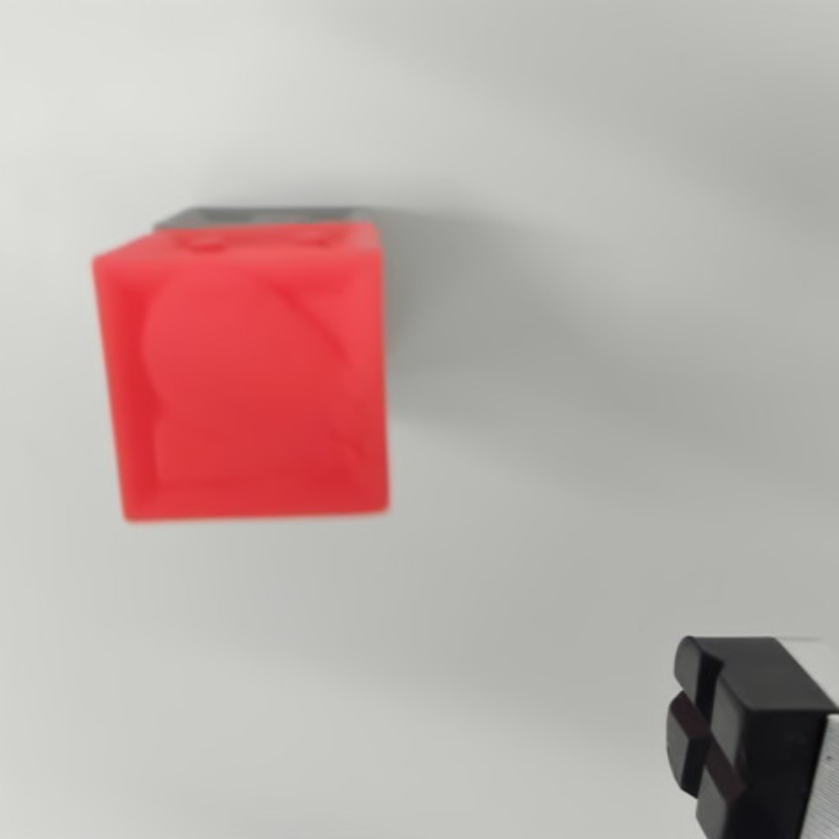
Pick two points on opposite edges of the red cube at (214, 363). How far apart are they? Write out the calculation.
Physical size ≈ 5.4 cm
Opposite edges: (106, 367), (382, 359)
Size in the image = sqrt((382 - 106)^2 + (367 - 359)^2) = 276 px
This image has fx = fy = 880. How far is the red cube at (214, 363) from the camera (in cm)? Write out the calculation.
Depth = focal length * physical size / size in the image = 880 * 5.4 / 276 = 17.2 cm
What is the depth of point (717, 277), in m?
0.269
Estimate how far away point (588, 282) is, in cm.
27.0
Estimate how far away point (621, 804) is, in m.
0.324
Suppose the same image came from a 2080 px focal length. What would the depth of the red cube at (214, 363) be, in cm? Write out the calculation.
Depth = focal length * physical size / size in the image = 2080 * 5.4 / 276 = 40.7 cm
